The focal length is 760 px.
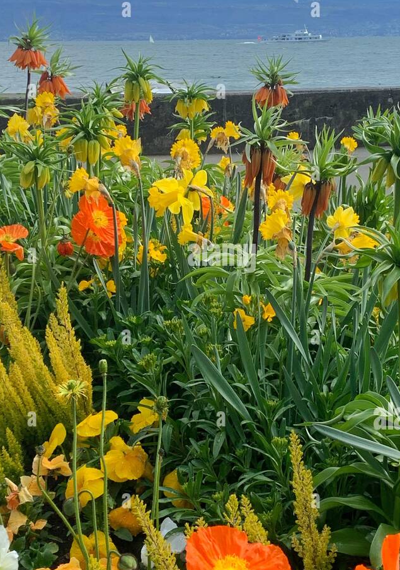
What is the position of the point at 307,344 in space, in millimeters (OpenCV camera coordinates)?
(288, 159, 2043)

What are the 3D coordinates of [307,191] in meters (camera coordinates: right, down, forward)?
(0.31, -0.27, 2.18)

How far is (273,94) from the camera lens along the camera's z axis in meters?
3.36

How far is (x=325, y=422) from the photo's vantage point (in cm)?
176

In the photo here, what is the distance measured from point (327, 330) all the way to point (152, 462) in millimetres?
715

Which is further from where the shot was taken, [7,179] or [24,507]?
[7,179]

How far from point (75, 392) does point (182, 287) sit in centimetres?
124

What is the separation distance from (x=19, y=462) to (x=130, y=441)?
308 millimetres

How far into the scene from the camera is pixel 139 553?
2.00 metres

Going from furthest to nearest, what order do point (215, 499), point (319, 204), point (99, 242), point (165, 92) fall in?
point (165, 92)
point (99, 242)
point (319, 204)
point (215, 499)

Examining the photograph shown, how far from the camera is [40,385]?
2227 mm

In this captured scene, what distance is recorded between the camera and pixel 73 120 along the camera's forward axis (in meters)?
2.86

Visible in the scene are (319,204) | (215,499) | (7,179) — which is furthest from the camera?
(7,179)

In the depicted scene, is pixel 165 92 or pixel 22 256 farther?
pixel 165 92

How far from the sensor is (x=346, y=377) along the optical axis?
201 centimetres

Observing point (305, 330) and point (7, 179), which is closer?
point (305, 330)

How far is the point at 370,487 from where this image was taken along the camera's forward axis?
1847 millimetres

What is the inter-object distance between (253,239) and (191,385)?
21.4 inches

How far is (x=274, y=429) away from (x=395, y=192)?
68 cm

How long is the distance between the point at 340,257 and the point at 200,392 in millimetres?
547

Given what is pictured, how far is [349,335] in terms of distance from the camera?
232 centimetres

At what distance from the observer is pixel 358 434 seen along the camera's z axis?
1.76 metres

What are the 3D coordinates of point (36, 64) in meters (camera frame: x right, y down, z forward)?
(-0.92, -1.25, 4.35)
